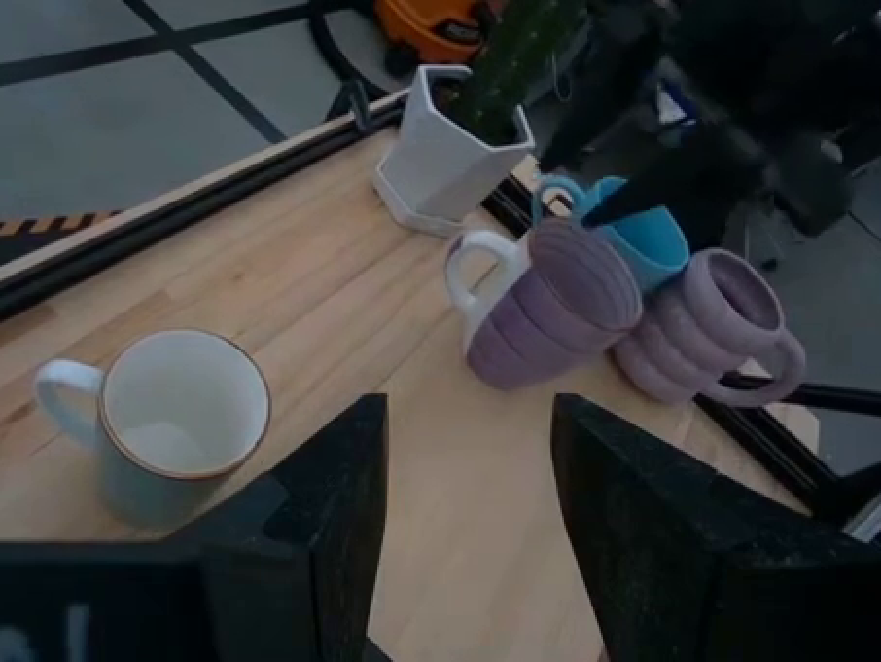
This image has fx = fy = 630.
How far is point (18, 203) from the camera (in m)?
1.496
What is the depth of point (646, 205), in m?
0.307
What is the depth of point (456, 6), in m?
2.582
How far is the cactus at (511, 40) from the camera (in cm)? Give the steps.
True size: about 6.1 cm
Endpoints: (492, 29), (547, 62)
Apparent size = sqrt((547 - 492)^2 + (62 - 29)^2) = 64 px
Distance = focal length * true size / apparent size = 630 * 6.1 / 64 = 60.0 cm
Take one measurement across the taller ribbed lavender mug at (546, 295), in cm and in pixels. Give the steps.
True size: about 10.6 cm
Endpoints: (465, 317), (628, 274)
Apparent size = sqrt((628 - 465)^2 + (317 - 274)^2) = 169 px
